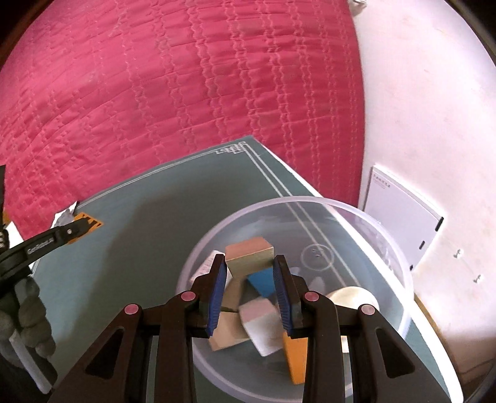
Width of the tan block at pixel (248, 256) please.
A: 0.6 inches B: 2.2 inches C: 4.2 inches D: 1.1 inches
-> D
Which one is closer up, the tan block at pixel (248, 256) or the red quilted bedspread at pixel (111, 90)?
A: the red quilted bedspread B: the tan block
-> B
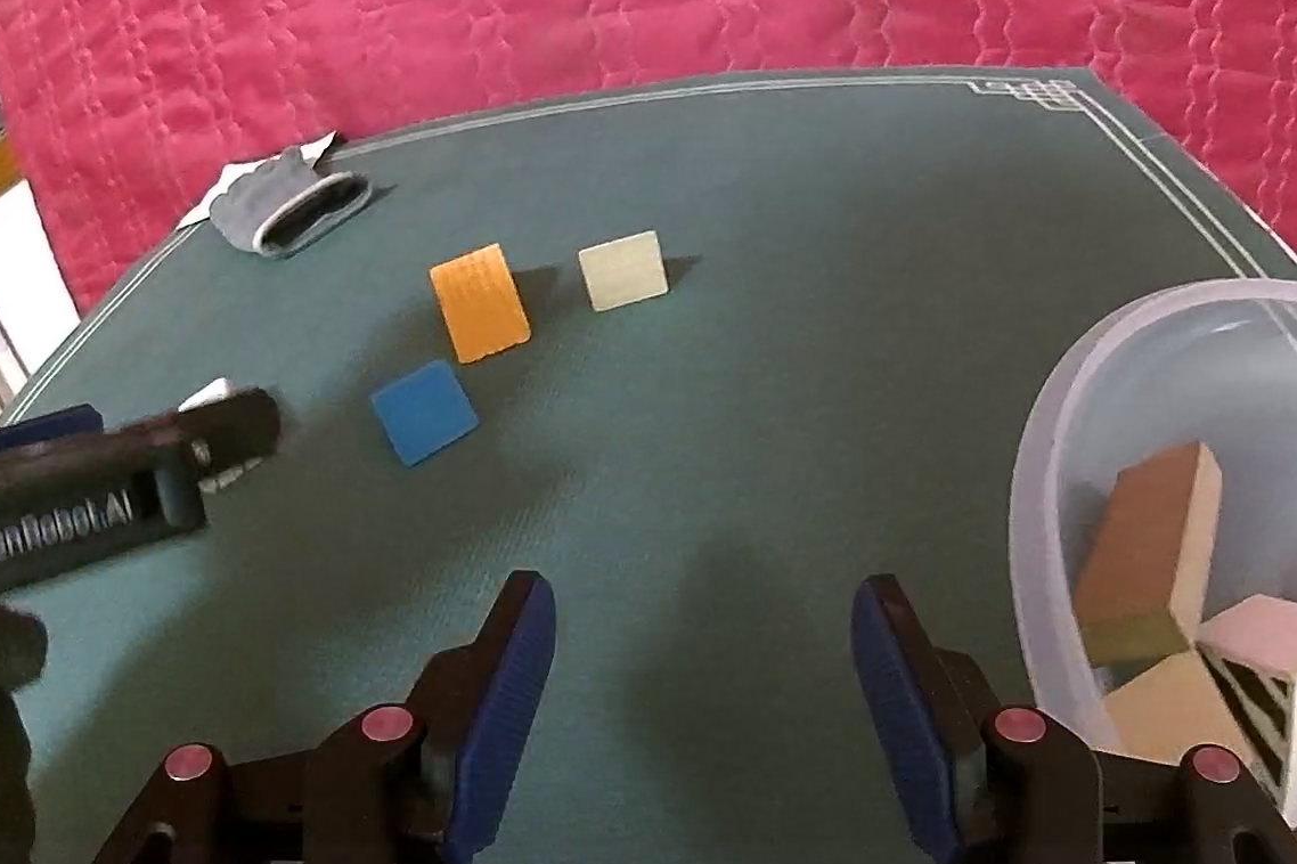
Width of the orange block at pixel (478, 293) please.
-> 1.2 inches
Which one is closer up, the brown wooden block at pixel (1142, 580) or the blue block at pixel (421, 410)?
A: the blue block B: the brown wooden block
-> B
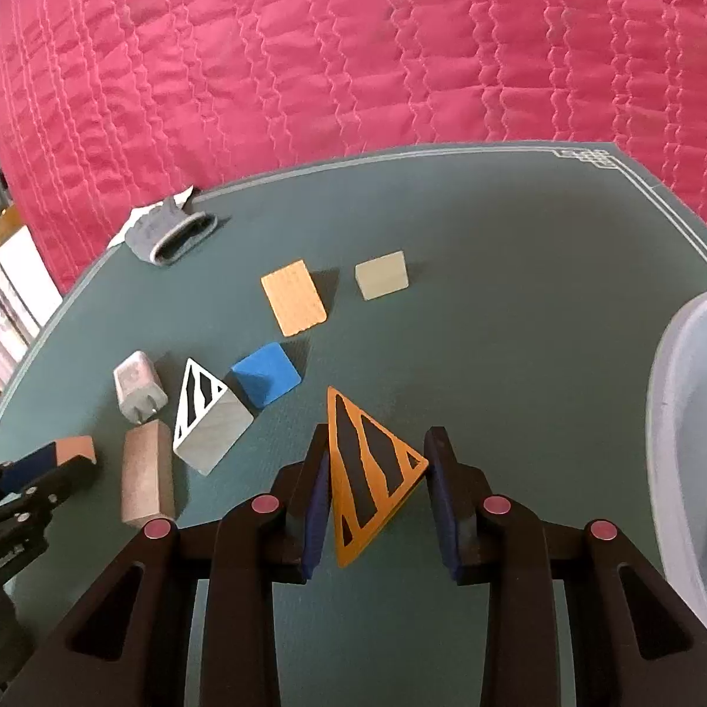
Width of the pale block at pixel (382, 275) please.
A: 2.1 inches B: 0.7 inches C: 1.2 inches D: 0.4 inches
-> C
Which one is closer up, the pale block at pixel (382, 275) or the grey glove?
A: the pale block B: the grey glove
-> A
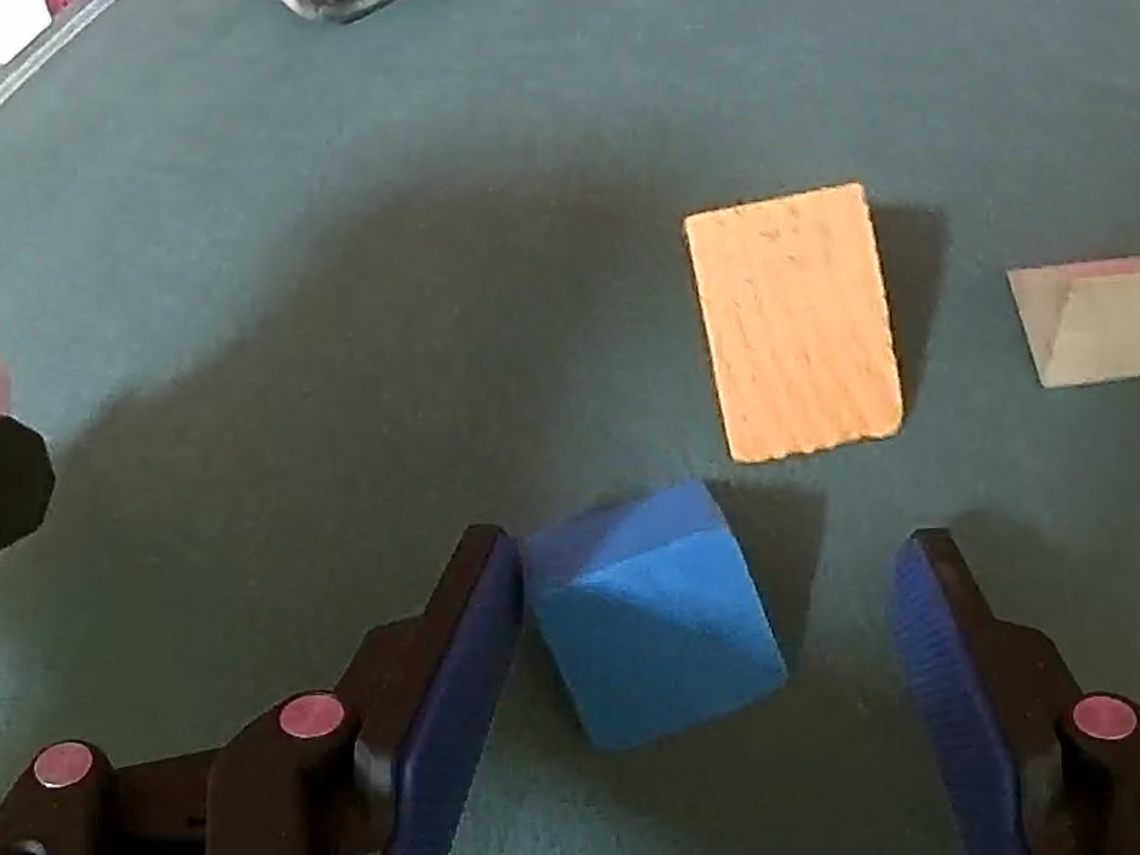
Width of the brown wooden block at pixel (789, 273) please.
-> 1.1 inches
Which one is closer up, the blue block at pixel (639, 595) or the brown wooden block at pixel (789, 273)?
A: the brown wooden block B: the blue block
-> B
